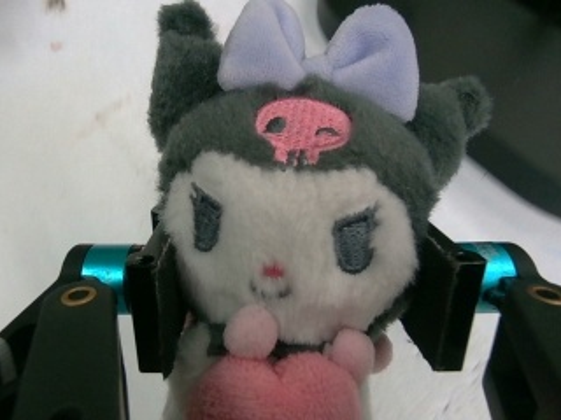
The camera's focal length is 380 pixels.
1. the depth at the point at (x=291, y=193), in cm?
roughly 5.9 cm
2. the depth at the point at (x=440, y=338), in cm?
roughly 7.9 cm
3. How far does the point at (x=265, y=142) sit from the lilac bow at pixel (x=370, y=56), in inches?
roughly 1.0 in
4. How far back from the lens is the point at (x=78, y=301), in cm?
roughly 6.2 cm
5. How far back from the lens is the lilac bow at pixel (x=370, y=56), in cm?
roughly 7.0 cm
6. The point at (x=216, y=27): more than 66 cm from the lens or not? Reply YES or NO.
NO
